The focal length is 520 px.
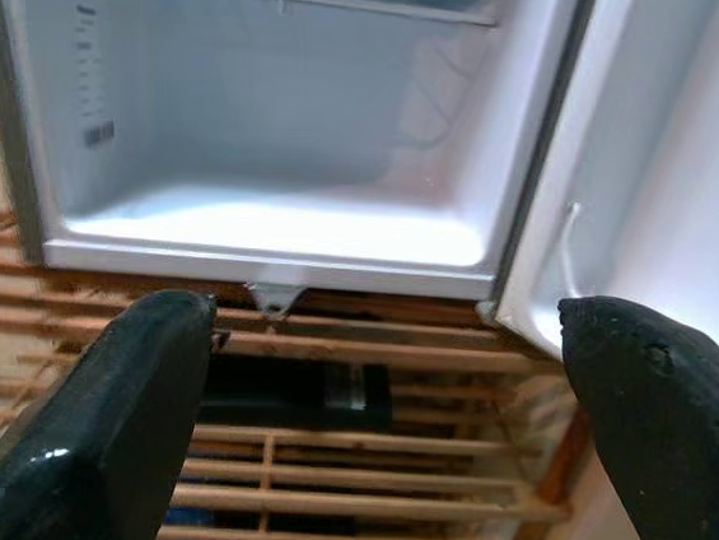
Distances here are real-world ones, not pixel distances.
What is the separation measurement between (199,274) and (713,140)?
1.196 ft

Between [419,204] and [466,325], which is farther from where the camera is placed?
[419,204]

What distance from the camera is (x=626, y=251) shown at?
313 millimetres

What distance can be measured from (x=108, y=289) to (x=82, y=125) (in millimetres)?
142

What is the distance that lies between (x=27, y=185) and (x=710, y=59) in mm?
455

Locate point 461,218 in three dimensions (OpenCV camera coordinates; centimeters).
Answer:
(9.4, -4.8, 47.9)

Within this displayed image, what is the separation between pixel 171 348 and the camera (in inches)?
2.92

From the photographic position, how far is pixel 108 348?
2.73 inches

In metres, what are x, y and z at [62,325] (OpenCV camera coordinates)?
(-0.218, 0.041, 0.375)

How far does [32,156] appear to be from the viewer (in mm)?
382

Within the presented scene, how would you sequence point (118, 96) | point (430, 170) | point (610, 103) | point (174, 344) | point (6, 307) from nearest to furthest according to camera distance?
point (174, 344), point (610, 103), point (6, 307), point (118, 96), point (430, 170)

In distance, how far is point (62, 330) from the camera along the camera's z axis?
0.376 metres

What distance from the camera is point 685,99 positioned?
0.273 metres

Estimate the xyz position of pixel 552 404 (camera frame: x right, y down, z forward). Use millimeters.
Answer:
(173, 120, 467)

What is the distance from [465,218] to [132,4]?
376mm

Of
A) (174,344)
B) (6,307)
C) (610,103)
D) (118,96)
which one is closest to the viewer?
(174,344)

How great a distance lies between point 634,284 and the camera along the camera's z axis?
1.028ft

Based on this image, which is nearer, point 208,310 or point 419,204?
point 208,310

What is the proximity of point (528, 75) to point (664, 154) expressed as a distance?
0.117 meters

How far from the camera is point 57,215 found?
16.20 inches

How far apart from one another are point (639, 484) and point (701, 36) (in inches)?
10.64

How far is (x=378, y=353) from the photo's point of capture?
40.1cm
